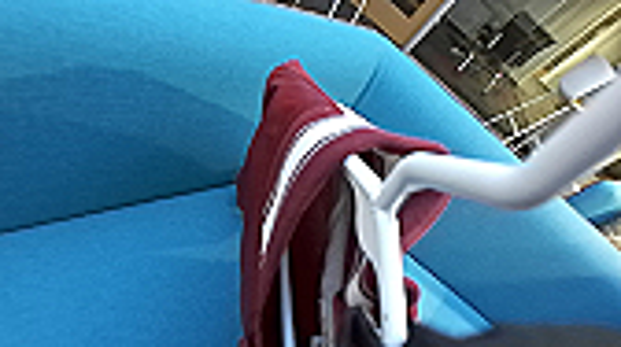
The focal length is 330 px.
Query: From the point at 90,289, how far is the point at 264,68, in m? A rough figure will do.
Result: Roughly 0.40 m.
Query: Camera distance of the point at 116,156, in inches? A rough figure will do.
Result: Around 18 in.
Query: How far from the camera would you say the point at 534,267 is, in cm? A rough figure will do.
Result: The depth is 78 cm.
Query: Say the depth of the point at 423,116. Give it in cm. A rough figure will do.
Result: Depth: 71 cm.
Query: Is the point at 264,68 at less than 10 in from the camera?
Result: nope
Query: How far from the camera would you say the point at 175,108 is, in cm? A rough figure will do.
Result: Maybe 47 cm.
